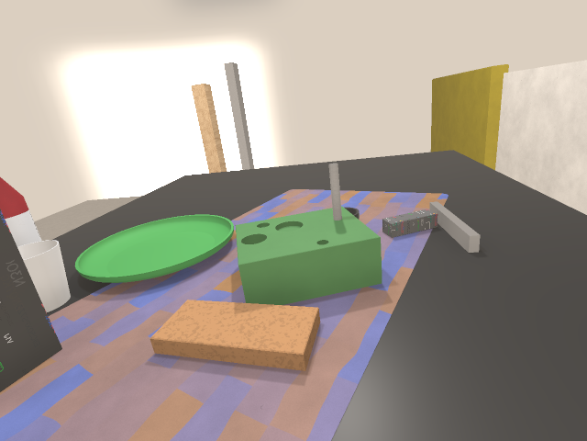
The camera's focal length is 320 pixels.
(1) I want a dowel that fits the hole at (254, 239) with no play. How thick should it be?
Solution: 3 cm
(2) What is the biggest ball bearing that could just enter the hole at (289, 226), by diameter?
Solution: 3 cm
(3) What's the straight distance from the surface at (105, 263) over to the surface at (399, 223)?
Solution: 43 cm
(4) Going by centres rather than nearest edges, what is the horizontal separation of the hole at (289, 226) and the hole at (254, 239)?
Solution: 5 cm
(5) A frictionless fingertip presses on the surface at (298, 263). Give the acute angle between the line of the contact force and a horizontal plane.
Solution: 0 degrees
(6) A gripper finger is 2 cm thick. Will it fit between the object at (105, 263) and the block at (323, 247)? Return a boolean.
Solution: true
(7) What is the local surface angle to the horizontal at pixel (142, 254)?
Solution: 0 degrees
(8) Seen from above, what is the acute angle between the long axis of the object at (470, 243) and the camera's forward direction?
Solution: 6 degrees
